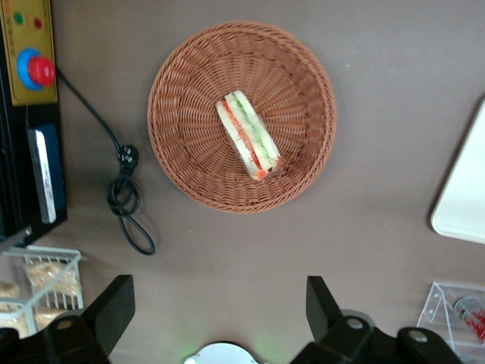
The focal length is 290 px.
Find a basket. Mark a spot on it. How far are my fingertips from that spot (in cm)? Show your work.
Where the fingertips would meet: pixel (222, 280), depth ~ 16.3 cm
Basket: pixel (193, 114), depth ~ 49.4 cm
Ahead = object depth - fingertip depth = 49.4 - 16.3 = 33.1 cm
Right of the fingertips ~ -7.4 cm
Down from the fingertips ~ -17.3 cm
Straight-line distance = sqrt(ahead**2 + right**2 + down**2) = sqrt(33.1**2 + (-7.4)**2 + (-17.3)**2) = 38.1 cm
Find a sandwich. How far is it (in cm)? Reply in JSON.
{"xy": [249, 134], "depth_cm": 42.2}
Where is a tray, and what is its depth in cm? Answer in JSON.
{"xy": [464, 193], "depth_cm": 51.6}
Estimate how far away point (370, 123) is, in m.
0.493
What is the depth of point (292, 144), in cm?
49.9
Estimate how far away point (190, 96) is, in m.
0.485
